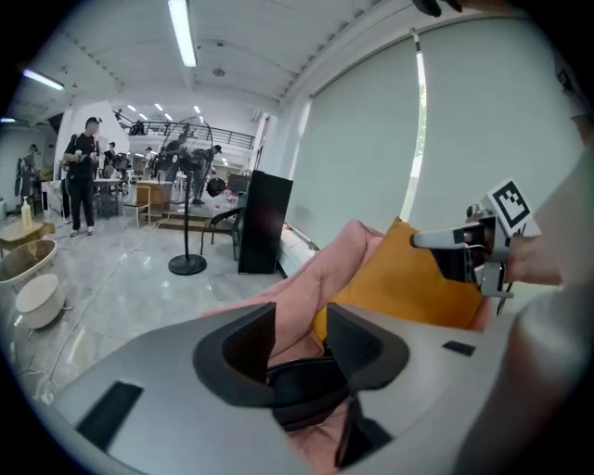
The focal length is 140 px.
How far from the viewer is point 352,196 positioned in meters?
1.024

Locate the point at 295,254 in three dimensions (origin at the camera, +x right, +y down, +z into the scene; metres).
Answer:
(-0.020, 0.169, 1.329)

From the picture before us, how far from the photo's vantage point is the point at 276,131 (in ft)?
8.129

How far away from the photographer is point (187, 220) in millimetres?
1153

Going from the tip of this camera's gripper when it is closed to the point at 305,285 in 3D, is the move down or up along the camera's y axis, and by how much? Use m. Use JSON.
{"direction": "down", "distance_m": 0.117}

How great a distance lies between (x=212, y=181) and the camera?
2705mm

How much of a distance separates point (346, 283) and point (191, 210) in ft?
10.862

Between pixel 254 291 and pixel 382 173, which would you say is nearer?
pixel 382 173

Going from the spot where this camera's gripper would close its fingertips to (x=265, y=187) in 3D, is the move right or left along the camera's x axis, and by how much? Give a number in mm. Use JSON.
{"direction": "left", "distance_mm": 299}

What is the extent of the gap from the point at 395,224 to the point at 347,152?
93.2 centimetres

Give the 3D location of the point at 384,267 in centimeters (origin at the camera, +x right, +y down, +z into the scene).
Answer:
(26.3, 9.3, 37.9)

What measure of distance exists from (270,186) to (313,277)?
101.3cm

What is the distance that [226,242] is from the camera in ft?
6.808

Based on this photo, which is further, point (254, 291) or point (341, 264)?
point (254, 291)

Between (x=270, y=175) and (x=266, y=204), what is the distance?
269mm

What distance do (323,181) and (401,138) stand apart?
0.807 metres

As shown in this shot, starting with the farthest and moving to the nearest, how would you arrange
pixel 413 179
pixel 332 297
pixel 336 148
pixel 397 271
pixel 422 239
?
pixel 336 148 → pixel 413 179 → pixel 332 297 → pixel 397 271 → pixel 422 239

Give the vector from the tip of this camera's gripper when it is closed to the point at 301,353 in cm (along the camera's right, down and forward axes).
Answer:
(0.4, 33.8, 28.2)

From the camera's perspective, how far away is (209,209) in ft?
9.462

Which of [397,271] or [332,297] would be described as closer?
[397,271]

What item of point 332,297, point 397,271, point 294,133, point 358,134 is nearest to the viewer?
point 397,271

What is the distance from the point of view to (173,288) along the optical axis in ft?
3.111

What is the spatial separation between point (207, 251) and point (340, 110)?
2309 mm

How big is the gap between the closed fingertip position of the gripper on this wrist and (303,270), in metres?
0.409

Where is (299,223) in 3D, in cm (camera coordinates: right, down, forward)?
(2.0, -17.6, 173.5)

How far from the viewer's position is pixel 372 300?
0.359 m

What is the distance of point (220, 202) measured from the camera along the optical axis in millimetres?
2479
